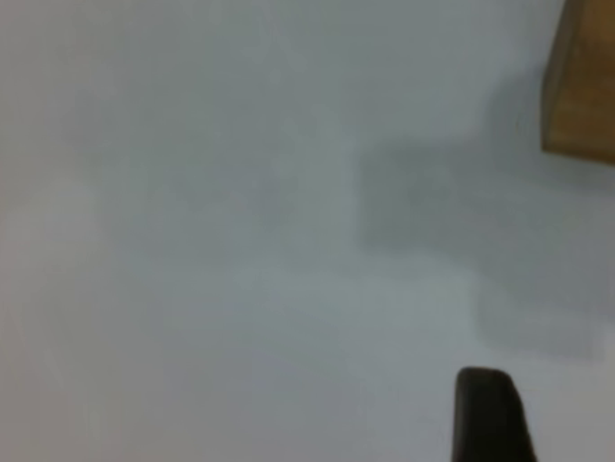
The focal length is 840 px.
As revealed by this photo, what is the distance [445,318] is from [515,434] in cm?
7.0

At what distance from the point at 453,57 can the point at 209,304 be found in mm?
76

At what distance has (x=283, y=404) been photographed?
0.634 feet

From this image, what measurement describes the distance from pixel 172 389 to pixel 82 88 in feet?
0.243

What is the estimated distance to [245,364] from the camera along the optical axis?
189mm

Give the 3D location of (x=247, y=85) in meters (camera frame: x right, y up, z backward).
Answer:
(-0.011, 0.027, -0.155)

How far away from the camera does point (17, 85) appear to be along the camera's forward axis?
16.7 cm

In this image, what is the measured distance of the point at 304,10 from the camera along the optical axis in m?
0.146

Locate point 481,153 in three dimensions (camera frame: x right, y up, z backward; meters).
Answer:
(0.031, 0.014, -0.151)

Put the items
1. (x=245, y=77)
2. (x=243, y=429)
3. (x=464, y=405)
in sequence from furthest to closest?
(x=243, y=429) > (x=245, y=77) > (x=464, y=405)

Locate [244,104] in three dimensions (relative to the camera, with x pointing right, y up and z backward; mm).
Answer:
(-12, 24, -157)

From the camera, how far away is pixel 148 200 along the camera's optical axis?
173mm

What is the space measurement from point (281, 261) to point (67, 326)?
57 mm

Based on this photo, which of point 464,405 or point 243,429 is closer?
point 464,405

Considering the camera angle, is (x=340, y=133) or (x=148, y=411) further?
(x=148, y=411)

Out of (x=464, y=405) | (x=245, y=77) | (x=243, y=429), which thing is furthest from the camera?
(x=243, y=429)

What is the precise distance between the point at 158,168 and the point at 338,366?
58mm

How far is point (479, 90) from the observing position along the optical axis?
0.478 ft

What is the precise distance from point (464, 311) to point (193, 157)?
0.205 feet

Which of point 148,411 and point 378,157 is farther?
point 148,411

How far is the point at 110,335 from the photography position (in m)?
0.195

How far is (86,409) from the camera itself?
20.9 cm

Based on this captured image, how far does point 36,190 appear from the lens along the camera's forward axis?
17.9cm
